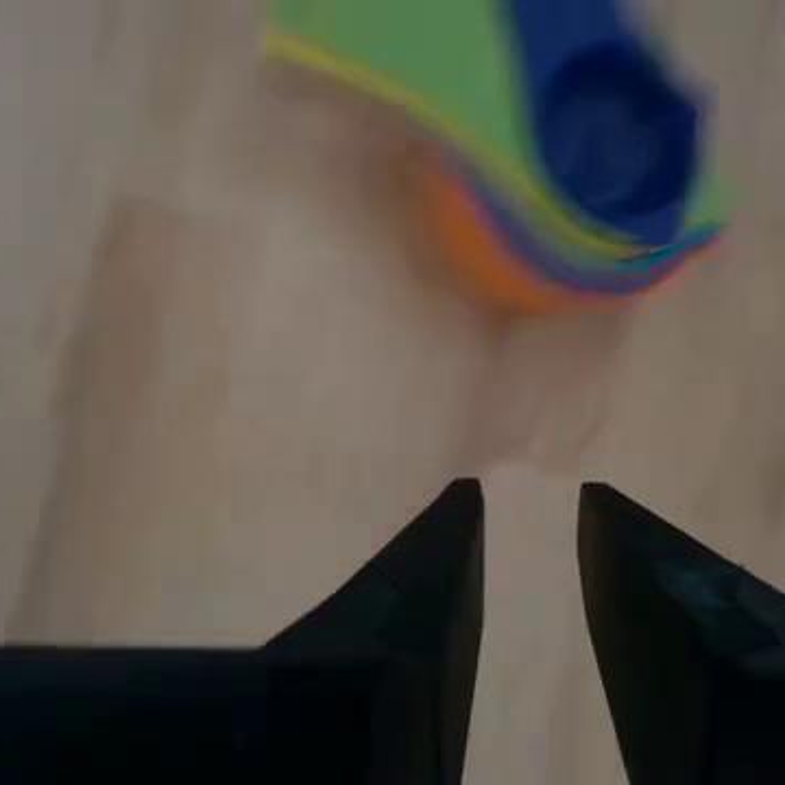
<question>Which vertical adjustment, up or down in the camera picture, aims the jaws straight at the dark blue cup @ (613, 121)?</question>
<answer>Up, in its own frame.</answer>
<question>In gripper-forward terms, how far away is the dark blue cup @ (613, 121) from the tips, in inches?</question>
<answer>That'd be 5 inches.</answer>
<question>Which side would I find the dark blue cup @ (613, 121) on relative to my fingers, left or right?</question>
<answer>It's right for the dark blue cup @ (613, 121).</answer>
